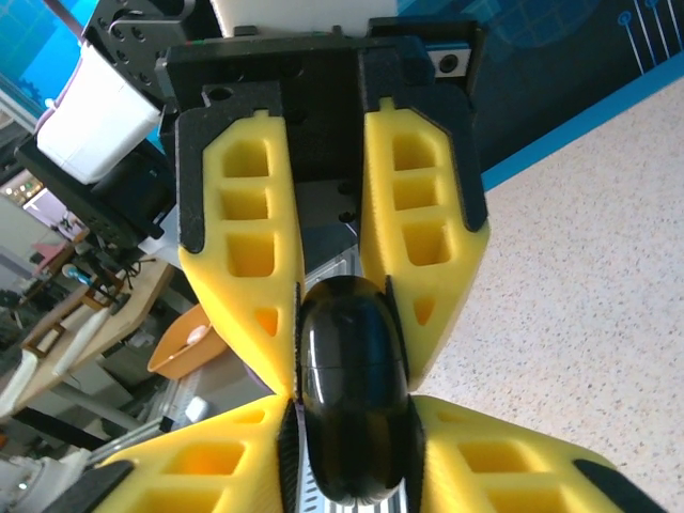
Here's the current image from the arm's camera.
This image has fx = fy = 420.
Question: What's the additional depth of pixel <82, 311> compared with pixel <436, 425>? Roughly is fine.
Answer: approx. 81 in

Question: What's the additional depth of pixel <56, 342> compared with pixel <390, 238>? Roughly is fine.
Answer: approx. 85 in

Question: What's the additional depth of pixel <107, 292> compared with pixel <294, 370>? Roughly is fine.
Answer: approx. 80 in

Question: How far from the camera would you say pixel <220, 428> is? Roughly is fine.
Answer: approx. 3 in

